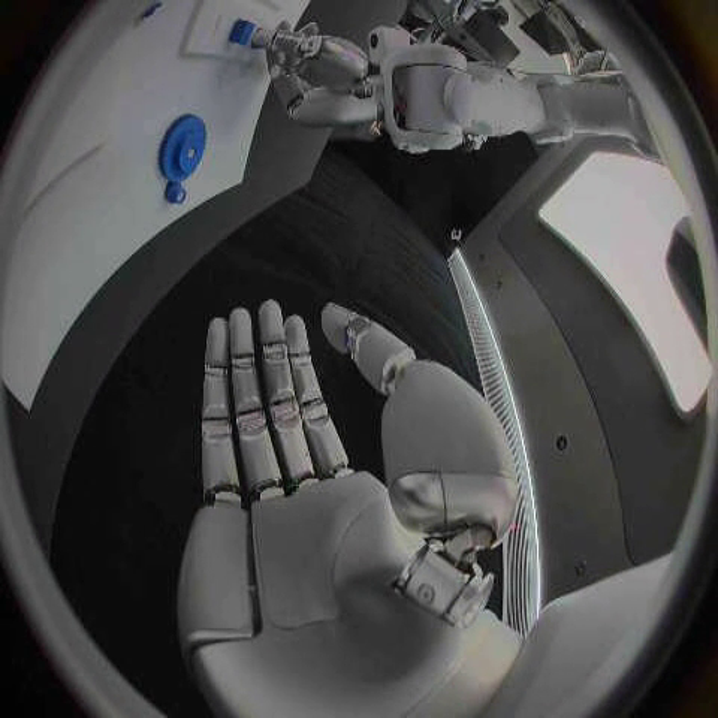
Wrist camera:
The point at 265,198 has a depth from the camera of 426mm.
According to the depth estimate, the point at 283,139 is 326mm from the camera.
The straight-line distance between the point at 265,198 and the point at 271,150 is 128mm.
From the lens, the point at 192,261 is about 266mm away.
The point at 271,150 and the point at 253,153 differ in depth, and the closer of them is the point at 253,153.
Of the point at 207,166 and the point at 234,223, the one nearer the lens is the point at 207,166.
